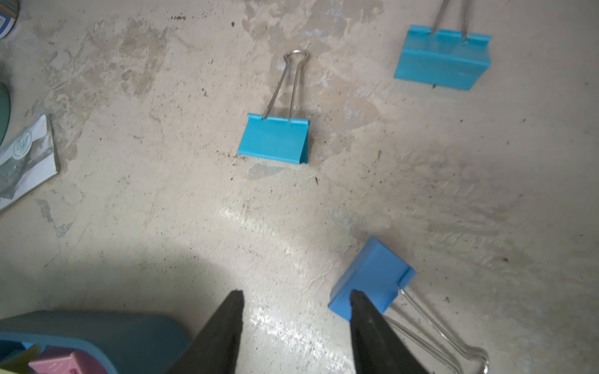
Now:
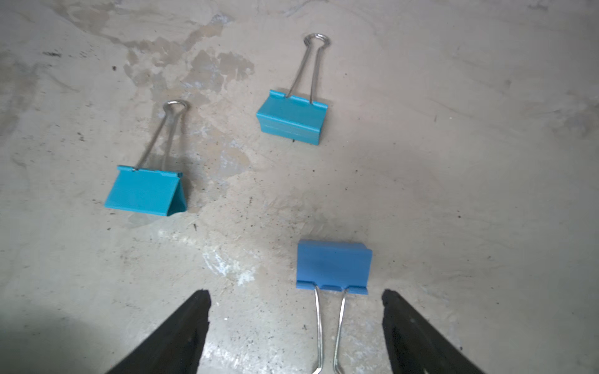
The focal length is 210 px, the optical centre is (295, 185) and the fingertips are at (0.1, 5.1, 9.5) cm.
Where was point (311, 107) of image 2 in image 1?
[466, 42]
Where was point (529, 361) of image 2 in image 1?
out of view
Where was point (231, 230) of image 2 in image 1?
[356, 186]
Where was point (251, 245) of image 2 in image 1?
[380, 203]
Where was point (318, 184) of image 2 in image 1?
[468, 137]
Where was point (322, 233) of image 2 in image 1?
[473, 195]
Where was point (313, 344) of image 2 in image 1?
[459, 320]
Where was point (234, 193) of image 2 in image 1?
[360, 146]
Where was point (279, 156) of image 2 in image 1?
[414, 105]
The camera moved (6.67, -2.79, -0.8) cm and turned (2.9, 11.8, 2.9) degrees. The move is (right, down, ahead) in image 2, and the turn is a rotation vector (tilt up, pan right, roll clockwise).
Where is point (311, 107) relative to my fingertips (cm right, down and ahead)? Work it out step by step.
In image 1: (466, 42)
Lens distortion: small
Corrected for the turn = (466, 42) rotated by (-2.9, -11.8, -2.9) degrees = (394, 67)
Parallax in x = 394 - 311 = 83 px
Pixels from centre = 394 - 295 = 99 px
Depth = (focal length × move right - pixels from centre × move ahead) / parallax = (210 × 6.67 - 99 × (-0.8)) / 83 = (1400.7 - (-79.2)) / 83 = 1479.9 / 83 = 17.8 cm
Right of the camera ≈ 1.3 cm
Down from the camera ≈ -6.1 cm
Offset = (right, down, depth) - fingertips = (1.3, -6.1, 17.8) - (0.1, 5.1, 9.5) = (1.2, -11.2, 8.3) cm
Would the fingertips close on that exact spot? no
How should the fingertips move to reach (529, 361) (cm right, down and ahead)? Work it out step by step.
In image 1: out of view, so can't triangulate
Depth ≈ 14.8 cm
Right of the camera ≈ 16.5 cm
Down from the camera ≈ 11.6 cm
Offset = (right, down, depth) - fingertips = (16.5, 11.6, 14.8) - (0.1, 5.1, 9.5) = (16.4, 6.5, 5.3) cm
Would the fingertips close on that exact spot? no
